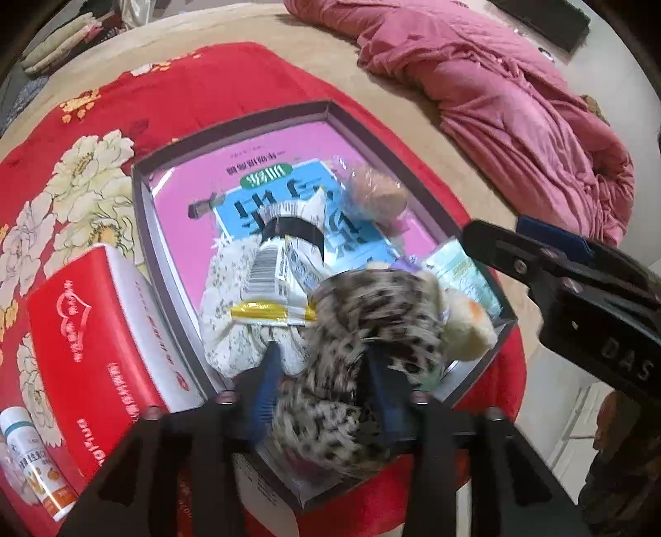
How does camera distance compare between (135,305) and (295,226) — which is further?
(295,226)

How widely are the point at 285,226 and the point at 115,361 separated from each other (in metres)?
0.118

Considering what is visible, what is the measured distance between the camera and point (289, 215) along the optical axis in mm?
159

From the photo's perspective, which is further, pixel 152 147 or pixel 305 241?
pixel 152 147

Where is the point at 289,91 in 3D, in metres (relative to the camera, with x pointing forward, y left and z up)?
(0.283, 0.052, 0.270)

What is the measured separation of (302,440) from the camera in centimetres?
9.3

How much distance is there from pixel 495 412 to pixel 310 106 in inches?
12.07

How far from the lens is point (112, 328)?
7.9 centimetres

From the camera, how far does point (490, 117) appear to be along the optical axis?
0.811 feet

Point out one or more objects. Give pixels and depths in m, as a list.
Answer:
- box (140,198): 0.165 m
- leopard-print plush (372,330): 0.103 m

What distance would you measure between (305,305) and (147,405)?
8.9 centimetres

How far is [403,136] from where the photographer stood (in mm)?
299

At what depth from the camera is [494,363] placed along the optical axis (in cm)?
18.7

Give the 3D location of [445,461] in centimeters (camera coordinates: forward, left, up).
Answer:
(4.8, -3.1, -4.6)

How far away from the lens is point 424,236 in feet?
0.733

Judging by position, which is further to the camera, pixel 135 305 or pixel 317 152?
pixel 317 152

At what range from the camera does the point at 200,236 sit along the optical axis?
184 millimetres

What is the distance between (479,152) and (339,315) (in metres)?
0.339
